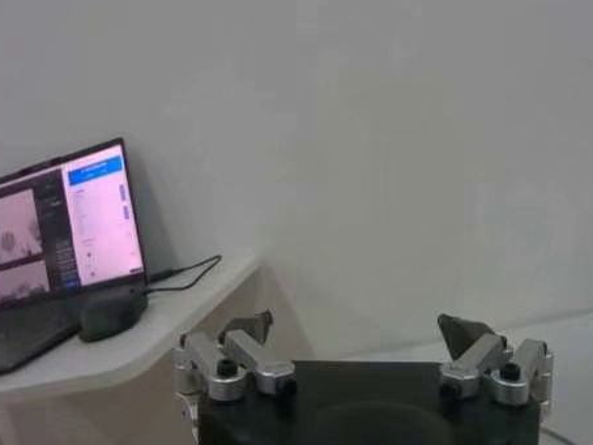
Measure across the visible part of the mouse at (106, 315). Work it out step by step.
Physical size ~ 8.1 cm
Opposite edges: (80, 324), (147, 302)
Size in pixels = sqrt((147 - 80)**2 + (324 - 302)**2) = 71 px
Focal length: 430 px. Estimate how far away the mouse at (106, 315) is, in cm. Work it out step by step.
Depth = focal length * physical size / size in pixels = 430 * 8.1 / 71 = 49.1 cm
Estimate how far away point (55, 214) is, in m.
0.747
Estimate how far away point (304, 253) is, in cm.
69.8
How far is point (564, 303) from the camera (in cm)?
62.5
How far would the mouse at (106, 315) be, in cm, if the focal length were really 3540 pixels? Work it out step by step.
Depth = focal length * physical size / size in pixels = 3540 * 8.1 / 71 = 403.9 cm
